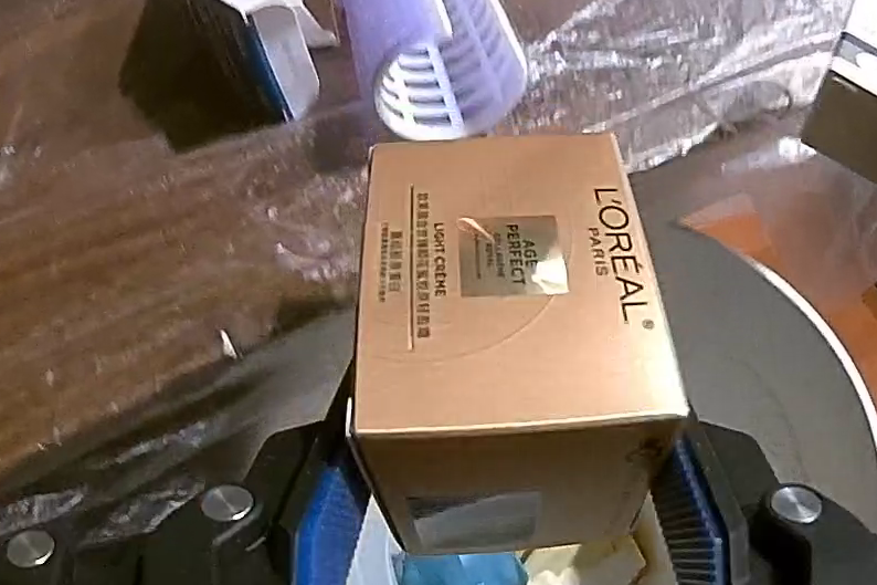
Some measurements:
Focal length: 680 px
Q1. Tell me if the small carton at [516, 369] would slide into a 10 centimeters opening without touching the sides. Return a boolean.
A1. true

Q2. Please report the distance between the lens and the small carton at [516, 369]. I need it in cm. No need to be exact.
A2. 9 centimeters

